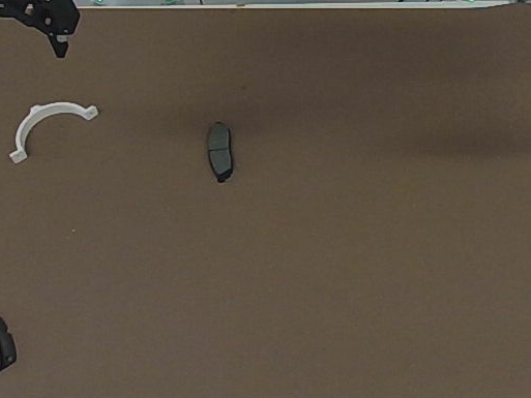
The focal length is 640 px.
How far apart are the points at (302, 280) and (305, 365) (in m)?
0.12
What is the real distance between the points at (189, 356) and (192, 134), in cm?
36.6
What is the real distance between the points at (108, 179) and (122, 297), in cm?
20.3
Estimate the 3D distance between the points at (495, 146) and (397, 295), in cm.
31.7
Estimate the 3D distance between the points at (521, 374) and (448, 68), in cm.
54.2
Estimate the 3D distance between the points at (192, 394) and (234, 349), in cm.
7.6
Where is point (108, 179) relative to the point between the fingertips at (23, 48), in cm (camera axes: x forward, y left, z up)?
28.4, 0.0, -17.4
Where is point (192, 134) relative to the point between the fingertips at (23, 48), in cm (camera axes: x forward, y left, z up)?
33.6, -12.3, -10.3
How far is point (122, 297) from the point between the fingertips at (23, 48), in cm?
37.7
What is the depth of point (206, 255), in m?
0.94
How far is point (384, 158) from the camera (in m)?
1.04
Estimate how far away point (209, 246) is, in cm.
94.6
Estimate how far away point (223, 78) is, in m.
1.14
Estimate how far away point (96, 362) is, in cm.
84.3
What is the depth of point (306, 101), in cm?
111.1
